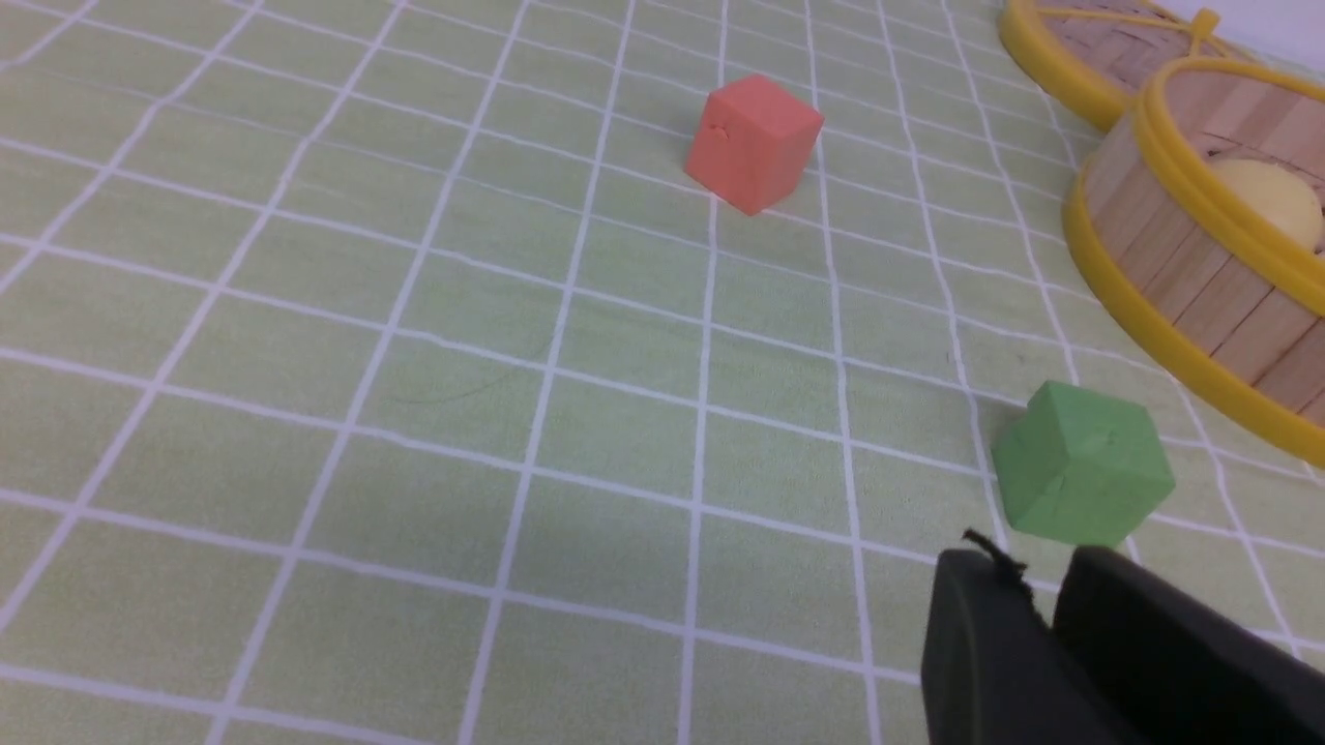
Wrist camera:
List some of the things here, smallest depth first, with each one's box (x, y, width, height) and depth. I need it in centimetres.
1. green cube: [993, 381, 182, 165], 27.2 cm
2. brown basket: [1084, 65, 241, 360], 35.1 cm
3. red cube: [685, 74, 139, 141], 35.3 cm
4. beige round object: [1210, 158, 115, 92], 37.2 cm

